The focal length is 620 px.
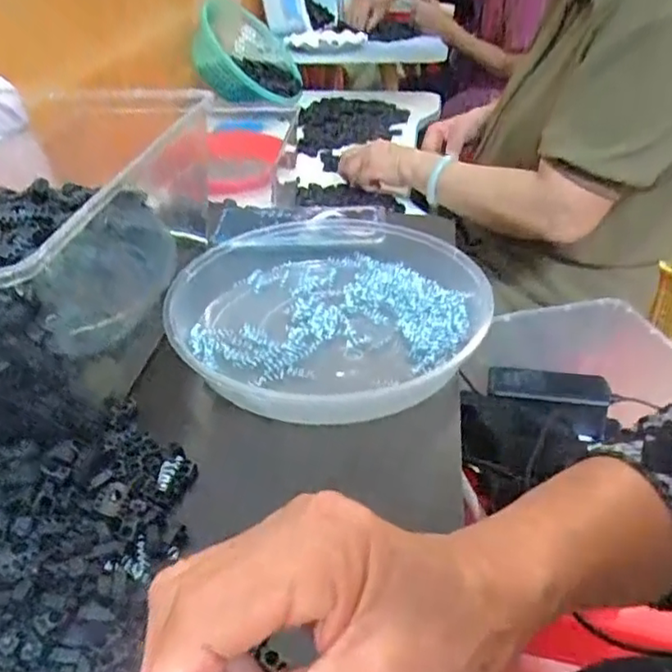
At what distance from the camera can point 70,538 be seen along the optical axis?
1.018 feet

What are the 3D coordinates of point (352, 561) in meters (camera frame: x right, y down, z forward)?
(0.004, 0.060, 0.165)

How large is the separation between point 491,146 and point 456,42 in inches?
30.61

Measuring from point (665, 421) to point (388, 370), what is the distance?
0.591ft

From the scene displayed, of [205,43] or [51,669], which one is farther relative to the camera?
[205,43]

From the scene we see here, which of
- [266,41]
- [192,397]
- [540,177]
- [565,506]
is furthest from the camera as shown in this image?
[266,41]

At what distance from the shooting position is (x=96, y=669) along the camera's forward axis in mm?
270

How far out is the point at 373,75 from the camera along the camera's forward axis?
1513 mm

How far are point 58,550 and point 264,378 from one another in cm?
16.8

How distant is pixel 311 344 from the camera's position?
0.458 m

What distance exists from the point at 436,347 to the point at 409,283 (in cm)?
8.4

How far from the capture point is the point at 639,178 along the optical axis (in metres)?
0.710

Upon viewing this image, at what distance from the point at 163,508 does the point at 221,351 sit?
0.461ft

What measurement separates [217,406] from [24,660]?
0.182 m

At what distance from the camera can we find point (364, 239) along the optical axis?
1.864ft

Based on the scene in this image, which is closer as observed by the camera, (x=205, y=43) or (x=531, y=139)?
(x=531, y=139)

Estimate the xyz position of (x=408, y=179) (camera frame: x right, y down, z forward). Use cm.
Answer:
(10.1, -21.6, 85.8)

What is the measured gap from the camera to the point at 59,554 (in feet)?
0.997

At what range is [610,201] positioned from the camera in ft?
2.378

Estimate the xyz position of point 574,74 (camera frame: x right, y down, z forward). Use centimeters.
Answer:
(27.7, -30.4, 71.8)

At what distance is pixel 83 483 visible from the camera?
338mm

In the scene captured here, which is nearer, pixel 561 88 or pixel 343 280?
pixel 343 280

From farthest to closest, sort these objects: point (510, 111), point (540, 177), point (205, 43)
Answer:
1. point (205, 43)
2. point (510, 111)
3. point (540, 177)
